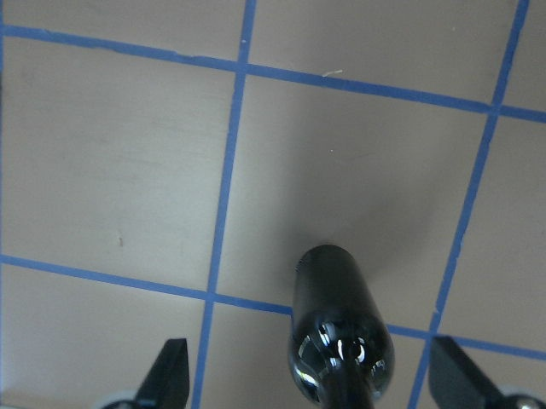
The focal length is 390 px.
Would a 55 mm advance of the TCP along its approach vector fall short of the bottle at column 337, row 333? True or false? true
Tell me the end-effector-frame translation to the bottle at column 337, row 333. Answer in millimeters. Move 28 mm to the right, 36 mm down and 93 mm forward.
